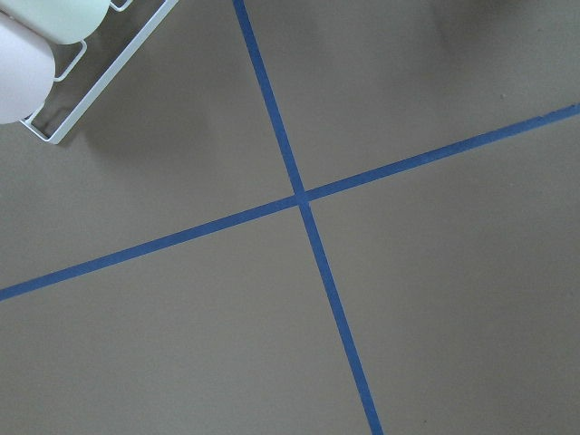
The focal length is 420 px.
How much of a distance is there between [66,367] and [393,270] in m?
0.32

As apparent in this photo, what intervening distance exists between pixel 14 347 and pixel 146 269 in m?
0.14

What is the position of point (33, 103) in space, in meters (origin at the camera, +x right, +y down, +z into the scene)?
(-0.188, -0.085, 0.308)

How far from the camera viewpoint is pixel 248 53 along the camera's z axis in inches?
15.51

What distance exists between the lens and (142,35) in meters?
0.39

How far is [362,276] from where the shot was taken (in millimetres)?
389

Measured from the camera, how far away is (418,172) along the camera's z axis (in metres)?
0.39

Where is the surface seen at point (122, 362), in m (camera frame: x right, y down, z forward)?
(-0.156, 0.132, 0.392)

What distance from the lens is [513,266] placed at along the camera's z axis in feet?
1.26

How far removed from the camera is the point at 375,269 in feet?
1.27

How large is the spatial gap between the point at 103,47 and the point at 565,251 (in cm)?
46.8

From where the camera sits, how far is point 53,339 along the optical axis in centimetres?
39.4

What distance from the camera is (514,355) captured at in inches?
15.14

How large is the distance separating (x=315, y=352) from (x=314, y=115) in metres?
0.22

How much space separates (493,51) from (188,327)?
0.38 m

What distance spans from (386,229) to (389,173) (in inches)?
2.05

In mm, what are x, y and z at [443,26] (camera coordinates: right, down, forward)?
(142, -179, 390)

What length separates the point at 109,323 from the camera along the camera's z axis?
0.39m
